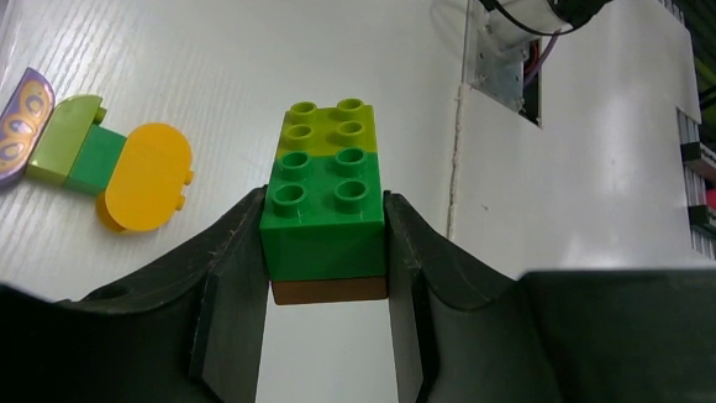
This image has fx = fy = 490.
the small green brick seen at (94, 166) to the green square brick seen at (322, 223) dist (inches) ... 7
